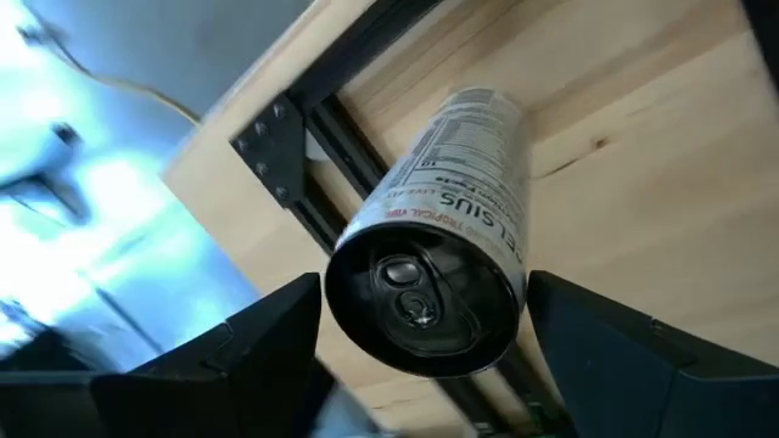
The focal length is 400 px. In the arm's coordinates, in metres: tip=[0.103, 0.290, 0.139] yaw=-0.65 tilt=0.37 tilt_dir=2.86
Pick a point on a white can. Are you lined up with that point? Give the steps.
White can: at (444, 231)
Spot straight below the gripper: (428, 291)
Error right in the picture ≈ 0.005 m
Error up in the picture ≈ 0.024 m
Picture right, in the arm's axes = (cos(yaw), sin(yaw)) = (cos(-0.65), sin(-0.65)) = (0.796, -0.605)
Picture up, in the arm's axes = (-sin(yaw), cos(yaw)) = (0.605, 0.796)
Move = error right · picture right + error up · picture up = 0.005 · (0.796, -0.605) + 0.024 · (0.605, 0.796) = (0.018, 0.016) m
New position = tip + move = (0.103, 0.290) + (0.018, 0.016) = (0.121, 0.306) m
Distance to move = √(0.018² + 0.016²) = 0.024 m
Lined up (within 0.02 m)? 0.024 ≥ 0.02, so no
